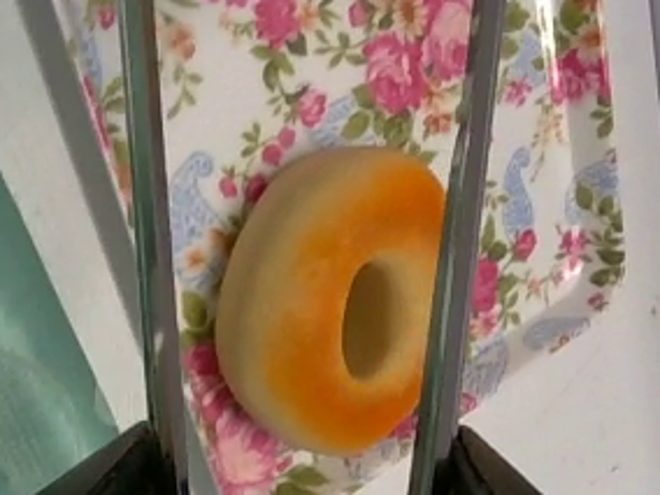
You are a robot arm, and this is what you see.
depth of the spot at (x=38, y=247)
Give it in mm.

246 mm

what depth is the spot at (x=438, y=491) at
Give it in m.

0.130 m

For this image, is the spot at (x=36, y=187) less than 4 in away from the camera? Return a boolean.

false

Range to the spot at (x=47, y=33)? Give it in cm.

24.2 cm

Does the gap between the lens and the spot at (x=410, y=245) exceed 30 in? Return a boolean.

false

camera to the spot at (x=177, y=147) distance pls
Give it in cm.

26.8 cm

